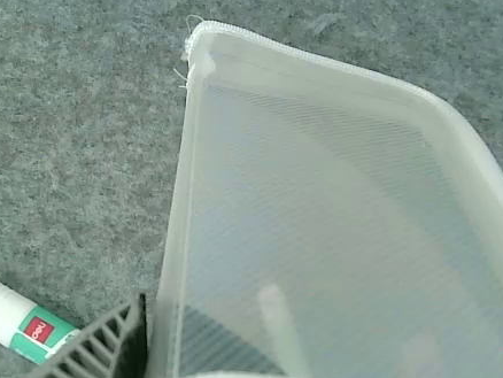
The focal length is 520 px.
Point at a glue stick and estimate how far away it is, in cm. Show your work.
Location: (13, 317)
Opposite edges: (5, 346), (31, 300)
Span in the image = √((31 − 5)² + (346 − 300)²) = 53 px
Physical span ≈ 1.9 cm
Distance from the camera = focal length × physical span ÷ span in the image = 520 × 1.9 ÷ 53 = 18.6 cm
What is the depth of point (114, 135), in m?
0.233
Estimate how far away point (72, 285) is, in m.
0.217
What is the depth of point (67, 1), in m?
0.245
